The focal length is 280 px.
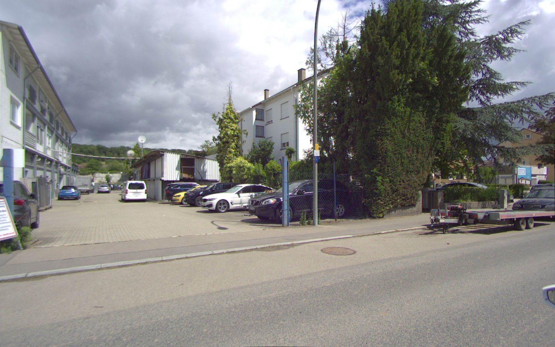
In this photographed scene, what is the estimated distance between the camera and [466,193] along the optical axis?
1687 centimetres

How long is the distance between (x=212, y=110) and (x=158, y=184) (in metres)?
9.12

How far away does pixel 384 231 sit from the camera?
351 inches

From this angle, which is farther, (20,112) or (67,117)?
(67,117)

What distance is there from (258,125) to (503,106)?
21103mm

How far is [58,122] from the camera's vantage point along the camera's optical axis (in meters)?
35.3

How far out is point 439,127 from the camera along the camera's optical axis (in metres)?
13.2

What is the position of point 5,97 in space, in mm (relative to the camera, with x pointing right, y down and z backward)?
(-15518, -4240, -16115)

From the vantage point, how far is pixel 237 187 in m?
15.8

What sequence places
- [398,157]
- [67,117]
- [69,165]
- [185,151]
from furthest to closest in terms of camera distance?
1. [69,165]
2. [67,117]
3. [185,151]
4. [398,157]

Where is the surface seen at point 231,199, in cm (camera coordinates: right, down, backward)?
(-264, 126, -1552)

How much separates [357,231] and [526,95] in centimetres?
1171

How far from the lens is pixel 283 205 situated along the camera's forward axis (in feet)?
32.0

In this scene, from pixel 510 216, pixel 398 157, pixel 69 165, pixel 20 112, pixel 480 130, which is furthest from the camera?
pixel 69 165

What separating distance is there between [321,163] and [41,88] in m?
25.8

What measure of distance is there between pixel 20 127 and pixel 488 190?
98.8 feet

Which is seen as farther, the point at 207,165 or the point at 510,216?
the point at 207,165

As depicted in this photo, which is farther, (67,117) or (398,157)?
(67,117)

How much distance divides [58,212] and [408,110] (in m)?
17.3

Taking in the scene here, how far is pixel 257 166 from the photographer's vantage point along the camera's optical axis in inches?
854

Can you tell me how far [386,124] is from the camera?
11.4 meters

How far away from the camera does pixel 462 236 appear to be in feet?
25.7

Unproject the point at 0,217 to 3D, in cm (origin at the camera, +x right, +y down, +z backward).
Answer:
(-581, 84, -593)
